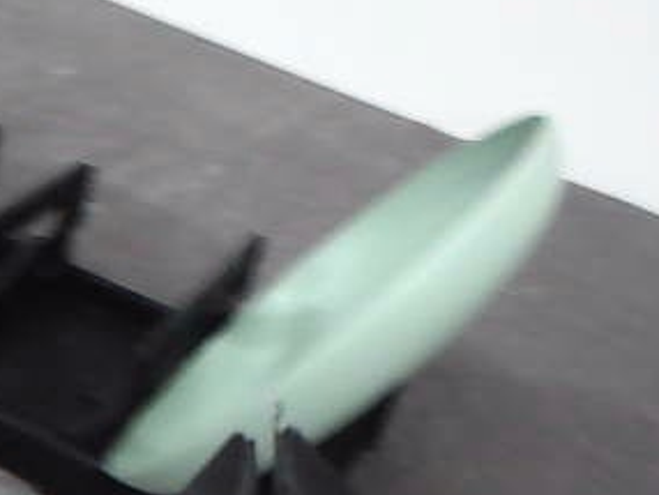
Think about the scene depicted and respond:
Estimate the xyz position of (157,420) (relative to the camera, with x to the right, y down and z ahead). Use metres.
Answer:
(-0.066, 0.066, 0.396)

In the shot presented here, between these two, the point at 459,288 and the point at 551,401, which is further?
the point at 551,401

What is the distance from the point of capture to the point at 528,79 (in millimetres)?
759

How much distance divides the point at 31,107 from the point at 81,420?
0.323 m

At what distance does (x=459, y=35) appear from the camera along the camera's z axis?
76.6cm

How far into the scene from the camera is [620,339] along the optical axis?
0.598m

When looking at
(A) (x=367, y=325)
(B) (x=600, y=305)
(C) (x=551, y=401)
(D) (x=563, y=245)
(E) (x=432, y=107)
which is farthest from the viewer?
(E) (x=432, y=107)

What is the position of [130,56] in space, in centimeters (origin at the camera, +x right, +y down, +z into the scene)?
(-14.9, -14.3, 76.7)

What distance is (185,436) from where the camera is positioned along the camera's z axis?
0.383 meters

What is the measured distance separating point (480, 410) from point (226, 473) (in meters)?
0.409

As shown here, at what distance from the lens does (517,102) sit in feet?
2.524

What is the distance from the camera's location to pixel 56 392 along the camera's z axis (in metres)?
0.429

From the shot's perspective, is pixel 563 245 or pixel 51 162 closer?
pixel 51 162

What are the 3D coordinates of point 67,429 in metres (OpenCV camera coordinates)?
(-0.099, 0.069, 0.390)

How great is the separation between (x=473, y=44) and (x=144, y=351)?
18.70 inches

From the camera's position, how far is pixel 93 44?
0.767m

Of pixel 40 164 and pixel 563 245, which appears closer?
pixel 40 164

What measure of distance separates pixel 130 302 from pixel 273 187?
191 mm

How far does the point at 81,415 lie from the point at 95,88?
342 mm

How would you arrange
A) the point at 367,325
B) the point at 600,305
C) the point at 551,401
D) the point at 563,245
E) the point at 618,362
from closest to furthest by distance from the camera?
the point at 367,325 < the point at 551,401 < the point at 618,362 < the point at 600,305 < the point at 563,245

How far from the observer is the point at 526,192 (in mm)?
316

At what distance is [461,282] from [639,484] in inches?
9.49

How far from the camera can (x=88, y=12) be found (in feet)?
2.689
